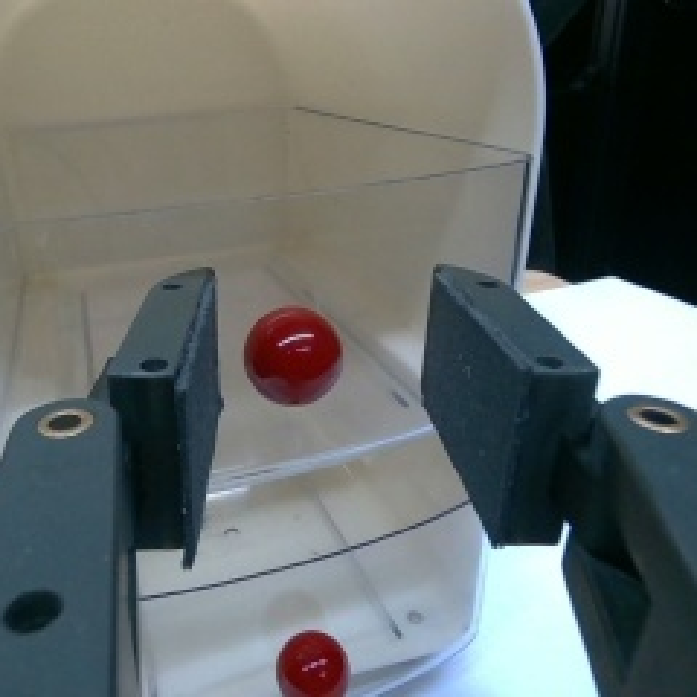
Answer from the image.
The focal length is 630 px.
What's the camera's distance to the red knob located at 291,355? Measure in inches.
4 in
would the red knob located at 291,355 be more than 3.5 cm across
no
